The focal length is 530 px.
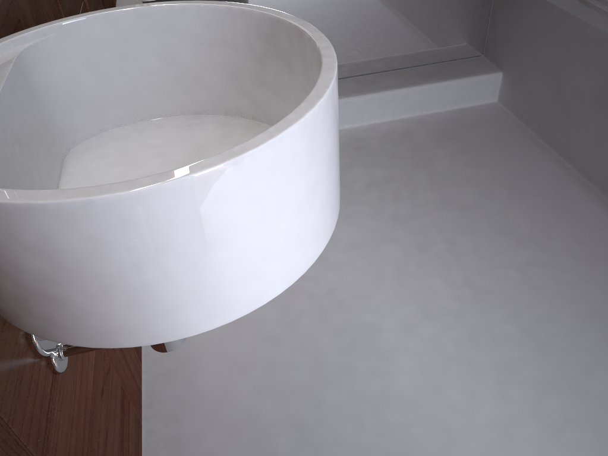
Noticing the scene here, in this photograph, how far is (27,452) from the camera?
1.98ft

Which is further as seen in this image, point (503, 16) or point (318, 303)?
point (503, 16)

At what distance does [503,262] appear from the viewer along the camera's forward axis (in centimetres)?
149

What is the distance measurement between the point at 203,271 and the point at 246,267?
0.04 m

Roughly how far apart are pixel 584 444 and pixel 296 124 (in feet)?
3.38

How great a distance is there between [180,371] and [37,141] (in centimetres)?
81

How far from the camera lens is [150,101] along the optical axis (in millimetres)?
741

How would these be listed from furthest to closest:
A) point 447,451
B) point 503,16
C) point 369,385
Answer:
point 503,16 → point 369,385 → point 447,451

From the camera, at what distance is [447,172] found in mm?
1823

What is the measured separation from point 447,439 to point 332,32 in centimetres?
150

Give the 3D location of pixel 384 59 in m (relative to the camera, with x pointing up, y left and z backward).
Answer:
(0.68, -0.33, -2.12)

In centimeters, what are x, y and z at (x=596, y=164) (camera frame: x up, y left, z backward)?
(20, -93, -168)

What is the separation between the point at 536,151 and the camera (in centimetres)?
188

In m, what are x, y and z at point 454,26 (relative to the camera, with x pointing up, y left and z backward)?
(0.80, -0.60, -2.10)

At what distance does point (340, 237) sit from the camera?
1605mm

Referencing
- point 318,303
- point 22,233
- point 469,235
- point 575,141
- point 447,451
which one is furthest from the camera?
point 575,141

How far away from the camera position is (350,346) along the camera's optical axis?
1.30 metres

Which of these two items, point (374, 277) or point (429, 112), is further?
point (429, 112)

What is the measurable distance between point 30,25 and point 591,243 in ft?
4.91

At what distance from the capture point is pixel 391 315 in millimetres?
1367

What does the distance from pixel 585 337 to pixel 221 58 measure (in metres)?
1.10

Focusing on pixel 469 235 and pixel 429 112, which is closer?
pixel 469 235

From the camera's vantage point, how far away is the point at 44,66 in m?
0.64
